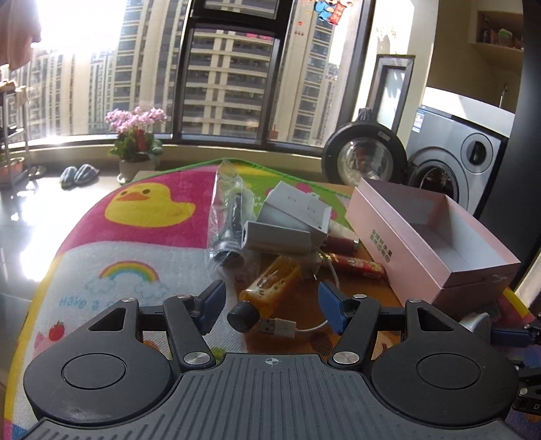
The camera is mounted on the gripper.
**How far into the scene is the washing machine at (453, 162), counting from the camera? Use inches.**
The depth is 37.8 inches.

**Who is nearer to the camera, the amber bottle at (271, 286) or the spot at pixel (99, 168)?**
The amber bottle at (271, 286) is closer.

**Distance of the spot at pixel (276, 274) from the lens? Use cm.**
I'd say 20.6 centimetres.

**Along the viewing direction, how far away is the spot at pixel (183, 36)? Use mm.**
Estimated at 1348 millimetres.

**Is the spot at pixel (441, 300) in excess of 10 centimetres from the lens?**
yes

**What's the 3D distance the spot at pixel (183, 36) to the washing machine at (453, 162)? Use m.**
Approximately 1.862 metres.

